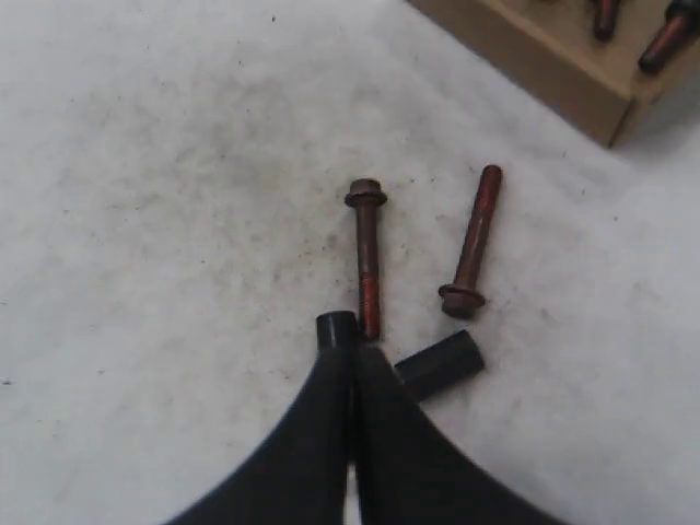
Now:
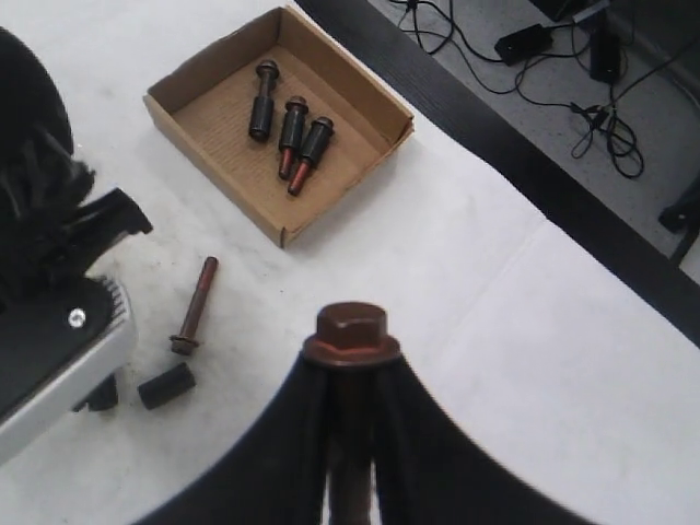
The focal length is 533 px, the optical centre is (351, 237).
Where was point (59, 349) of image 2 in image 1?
moved
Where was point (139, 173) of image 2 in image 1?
[376, 57]
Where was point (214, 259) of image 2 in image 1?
[497, 169]
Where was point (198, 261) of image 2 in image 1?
[470, 176]
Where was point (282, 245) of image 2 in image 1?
[613, 141]
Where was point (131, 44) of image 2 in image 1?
out of view
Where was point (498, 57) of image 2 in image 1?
out of view
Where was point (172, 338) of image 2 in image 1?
[442, 290]
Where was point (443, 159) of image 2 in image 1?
out of view
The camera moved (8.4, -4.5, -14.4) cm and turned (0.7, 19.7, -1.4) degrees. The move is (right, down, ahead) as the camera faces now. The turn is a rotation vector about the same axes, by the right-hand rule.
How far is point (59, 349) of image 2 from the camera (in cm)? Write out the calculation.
In image 1: it moved, so can't triangulate
Estimated depth ~ 17.5 cm
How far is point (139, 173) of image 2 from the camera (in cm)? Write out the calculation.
In image 1: (376, 57)
Lens distortion: small
Corrected for the turn = (376, 57) rotated by (-0.7, -19.7, 1.4) degrees = (193, 55)
Shift in y = 55 - 173 = -118 px
Pixels from centre = 55 - 237 = -182 px
Depth = (focal length * move down - pixels from centre * move ahead) / shift = (533 * (-4.5) - (-182) * (-14.4)) / (-118) = (-2398.5 - 2620.8) / (-118) = -5019.3 / (-118) = 42.5 cm
